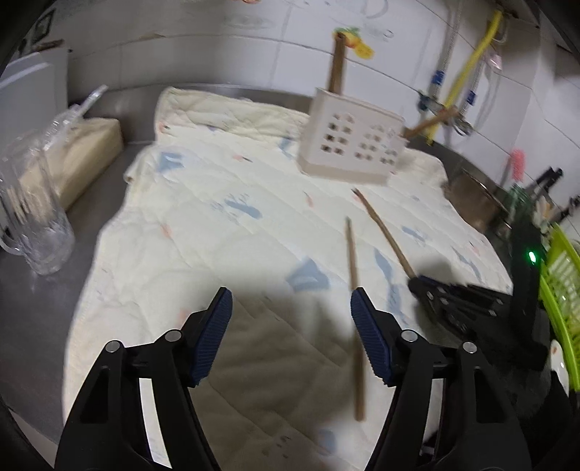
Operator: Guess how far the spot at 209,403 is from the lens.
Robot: 10.8 cm
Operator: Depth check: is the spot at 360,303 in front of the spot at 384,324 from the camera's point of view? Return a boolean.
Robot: false
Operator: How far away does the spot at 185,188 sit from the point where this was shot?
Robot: 26.2 cm
